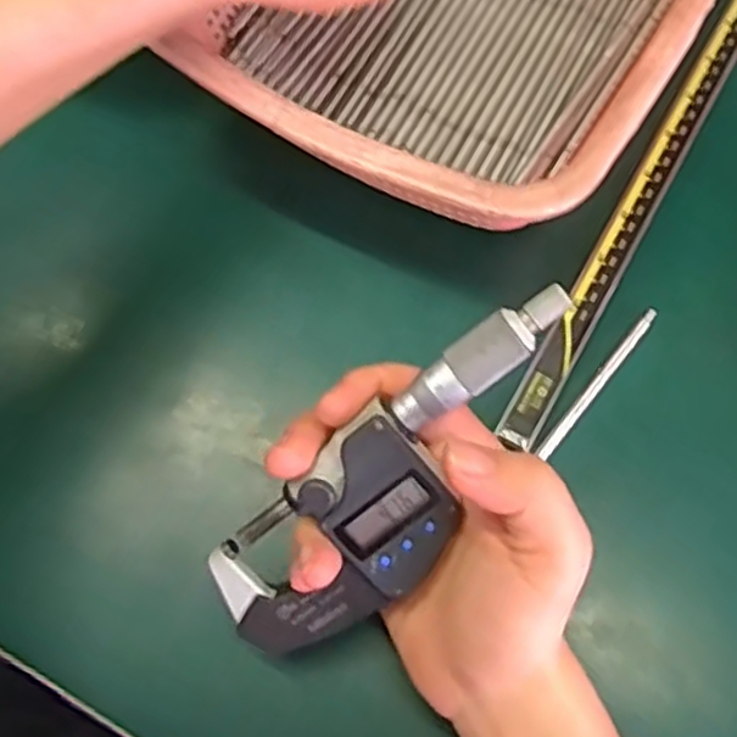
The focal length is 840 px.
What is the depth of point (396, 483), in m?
0.273
